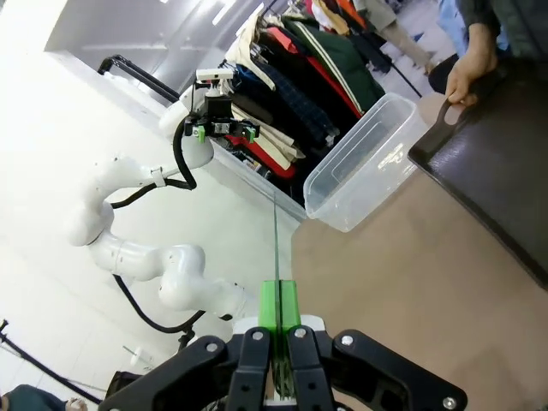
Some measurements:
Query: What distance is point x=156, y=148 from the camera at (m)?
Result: 1.786
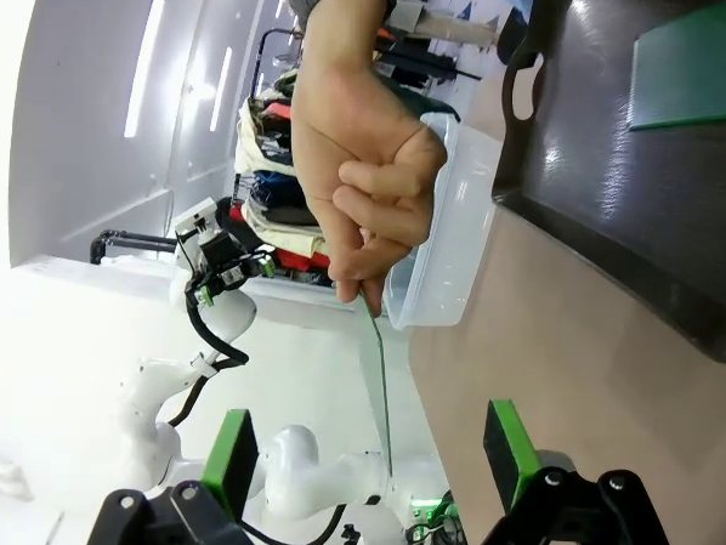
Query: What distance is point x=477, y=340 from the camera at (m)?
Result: 0.596
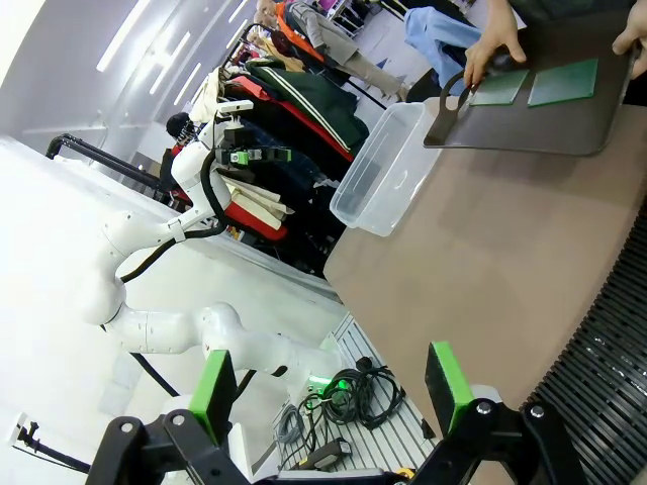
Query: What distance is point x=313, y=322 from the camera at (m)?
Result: 2.215
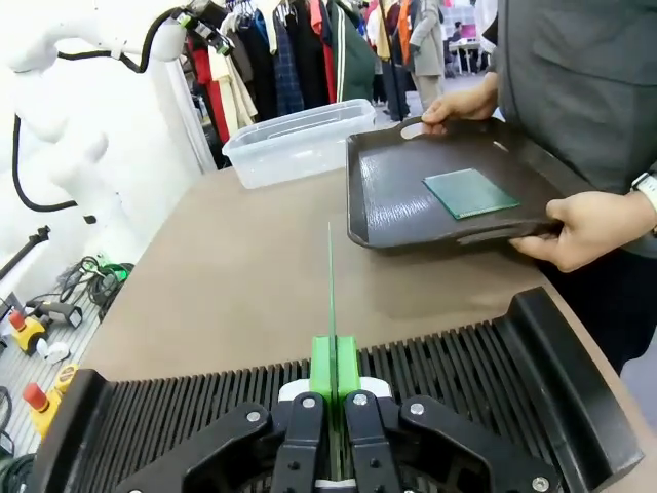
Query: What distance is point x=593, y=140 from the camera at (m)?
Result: 0.332
